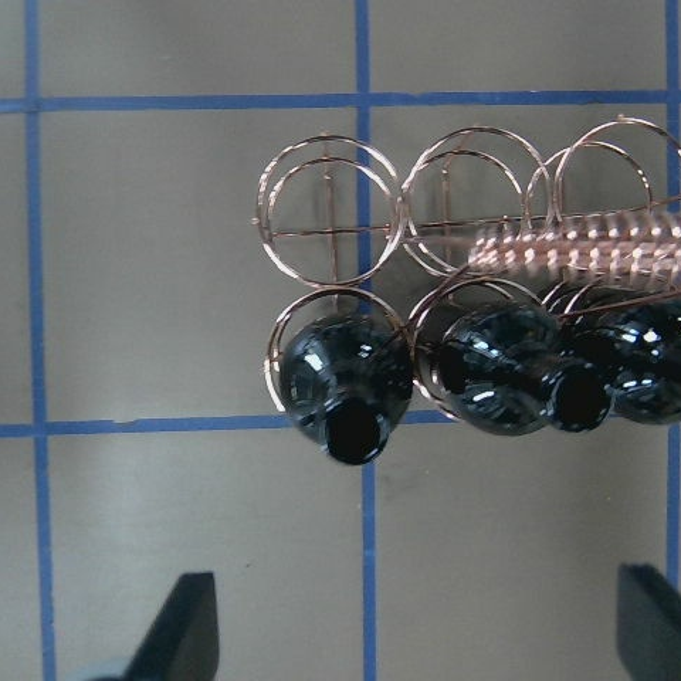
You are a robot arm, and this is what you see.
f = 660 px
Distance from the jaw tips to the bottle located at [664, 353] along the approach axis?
15.8 centimetres

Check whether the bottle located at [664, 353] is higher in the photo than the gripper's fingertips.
Yes

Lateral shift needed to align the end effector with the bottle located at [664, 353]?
Right 13.2 centimetres

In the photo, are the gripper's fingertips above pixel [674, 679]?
Yes

